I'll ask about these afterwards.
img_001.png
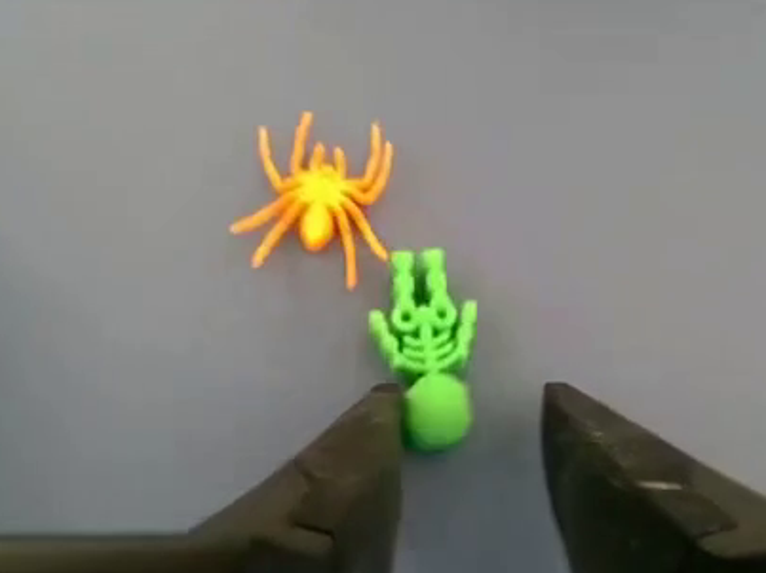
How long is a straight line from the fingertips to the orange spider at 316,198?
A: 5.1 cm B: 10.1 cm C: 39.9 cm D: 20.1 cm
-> A
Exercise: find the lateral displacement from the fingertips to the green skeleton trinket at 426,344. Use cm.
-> left 0.8 cm
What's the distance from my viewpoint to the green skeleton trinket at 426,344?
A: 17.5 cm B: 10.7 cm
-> B
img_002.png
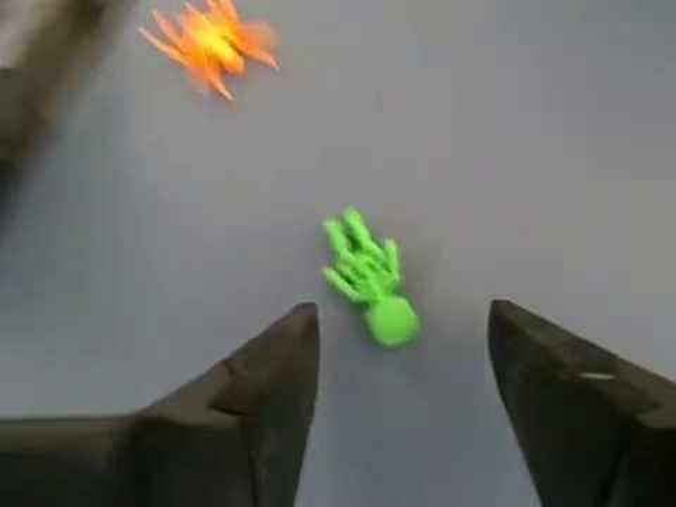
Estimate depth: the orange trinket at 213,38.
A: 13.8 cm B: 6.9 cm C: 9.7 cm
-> A
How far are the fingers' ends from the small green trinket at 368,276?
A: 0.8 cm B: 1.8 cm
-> B
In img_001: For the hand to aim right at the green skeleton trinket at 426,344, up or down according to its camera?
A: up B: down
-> A
